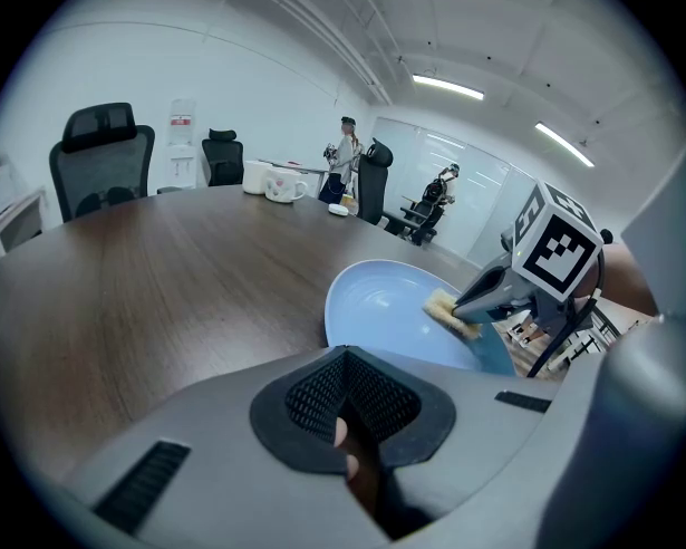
Which object, pixel (281, 183) or pixel (414, 183), has more distance to the camera?
Answer:
Pixel (414, 183).
camera to pixel (399, 345) distance pls
[meters]
Answer:
0.18 metres.
Could you estimate how far pixel (395, 167) is from the camera? [meters]
Answer:
4.02 metres.
I need to know if pixel (463, 246) is closer than 1.9 metres to the camera. Yes or no?
Answer:
No.
I'm wondering how far pixel (281, 183) is from pixel (414, 183). [meters]
Answer:
4.61 metres.
If I'm looking through this camera, how far away is pixel (234, 136)? [meters]
Answer:
1.58 metres.
